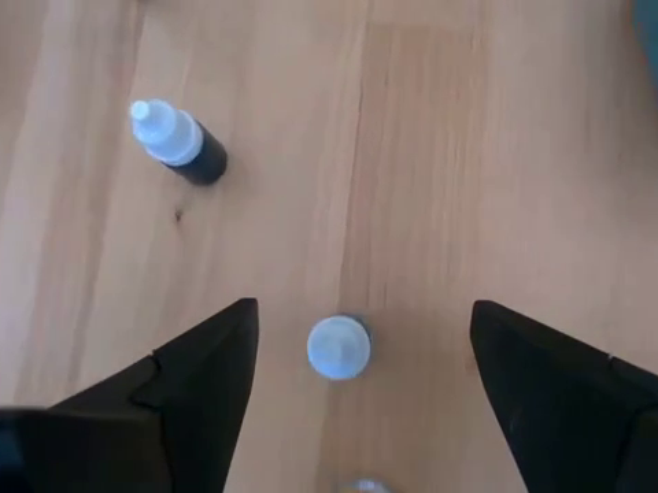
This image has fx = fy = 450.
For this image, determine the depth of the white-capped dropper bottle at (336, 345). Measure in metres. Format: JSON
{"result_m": 0.118}

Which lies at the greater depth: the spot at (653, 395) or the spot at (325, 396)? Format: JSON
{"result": "spot at (325, 396)"}

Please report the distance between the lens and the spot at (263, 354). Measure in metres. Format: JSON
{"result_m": 0.160}

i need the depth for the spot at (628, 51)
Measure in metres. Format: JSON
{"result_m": 0.161}

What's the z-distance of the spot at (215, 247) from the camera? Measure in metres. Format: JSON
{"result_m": 0.168}

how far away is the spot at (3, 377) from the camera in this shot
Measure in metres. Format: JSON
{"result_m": 0.170}

